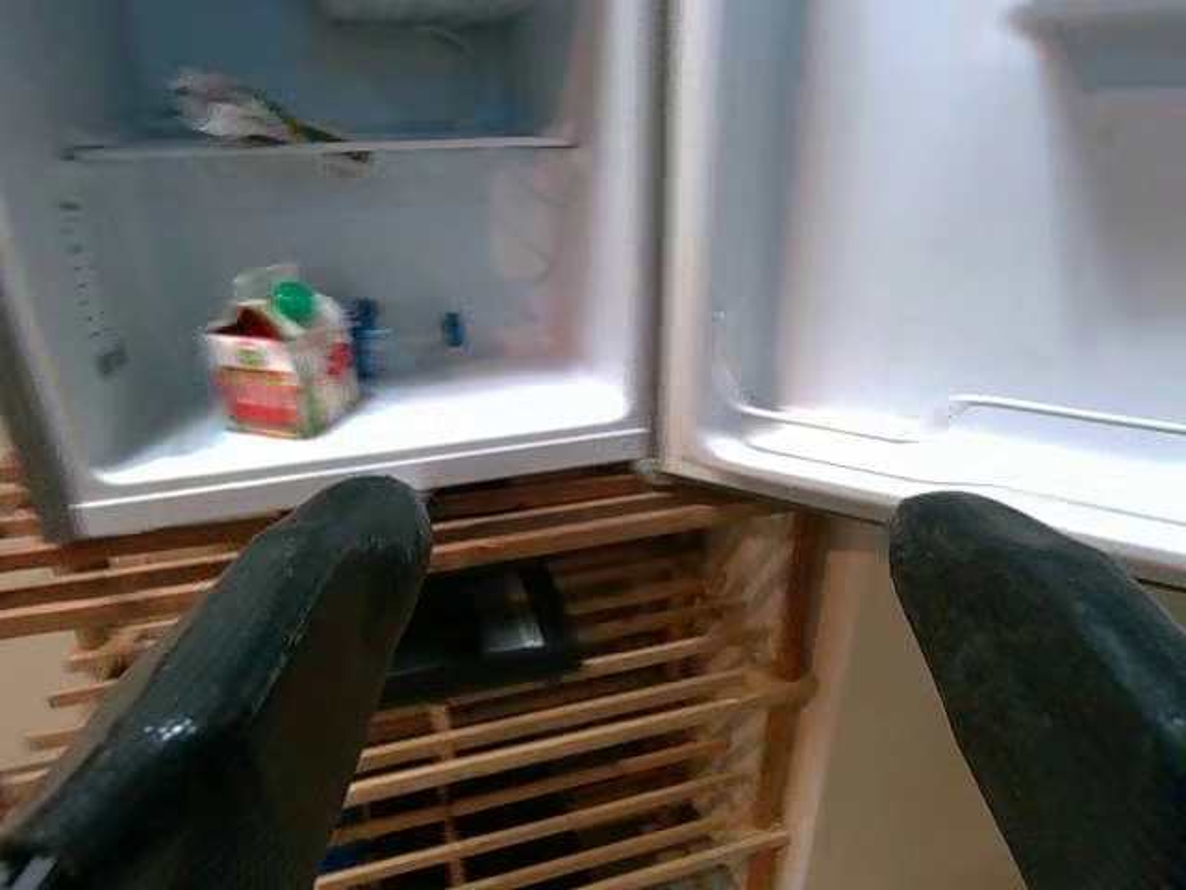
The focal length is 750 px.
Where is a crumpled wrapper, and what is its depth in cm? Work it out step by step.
Pixel: (232, 114)
Edges: (243, 142), (265, 95)
Size in pixels = sqrt((265 - 243)**2 + (142 - 95)**2) = 52 px
Actual size ~ 3.3 cm
Distance = focal length * actual size / size in pixels = 750 * 3.3 / 52 = 47.6 cm
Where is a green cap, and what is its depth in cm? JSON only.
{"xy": [293, 301], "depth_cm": 50.7}
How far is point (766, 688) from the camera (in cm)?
67.9
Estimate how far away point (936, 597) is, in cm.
8.9
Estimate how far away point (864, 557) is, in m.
0.58
